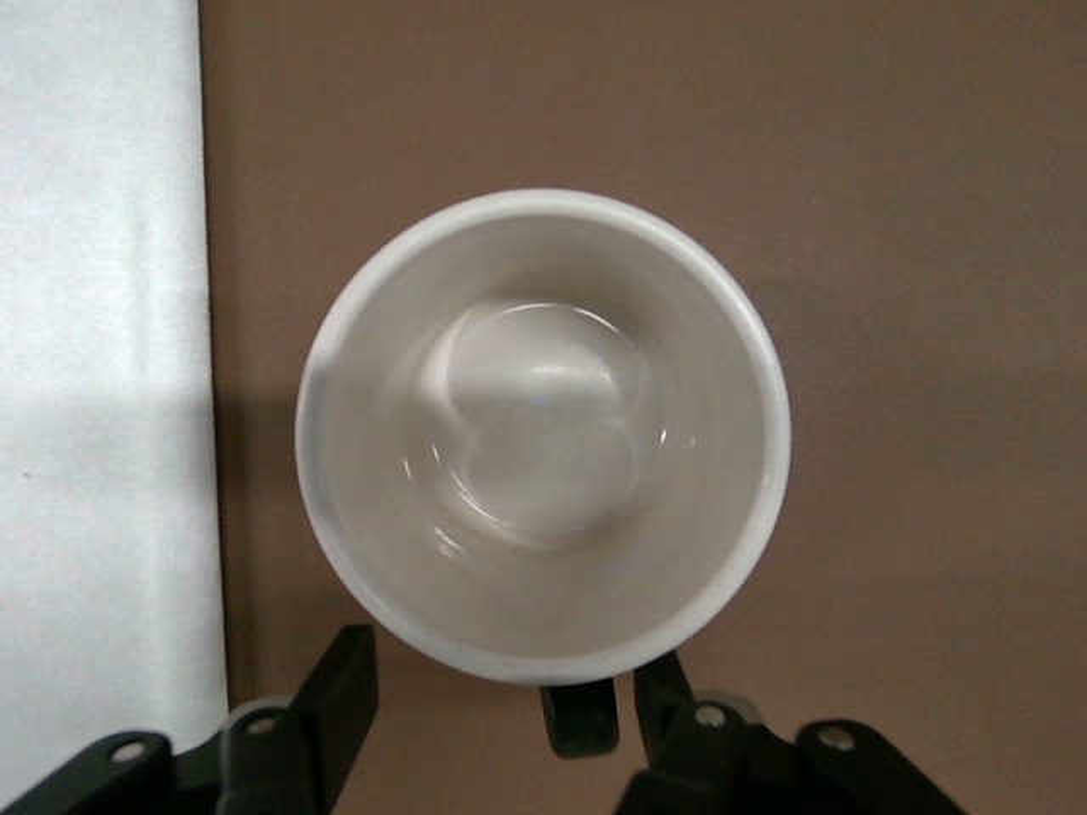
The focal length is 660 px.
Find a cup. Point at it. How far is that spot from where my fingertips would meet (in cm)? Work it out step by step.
Where the fingertips would meet: at (504, 649), depth ≈ 16.4 cm
Cup: at (540, 423), depth ≈ 20.9 cm
Ahead = object depth - fingertip depth = 20.9 - 16.4 = 4.5 cm
Right of the fingertips ≈ 0.9 cm
Down from the fingertips ≈ -5.6 cm
Straight-line distance = √(ahead² + right² + down²) = √(4.5² + 0.9² + (-5.6)²) = 7.2 cm
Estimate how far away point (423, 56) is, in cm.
20.6
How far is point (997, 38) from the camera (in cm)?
20.4
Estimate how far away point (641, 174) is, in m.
0.207
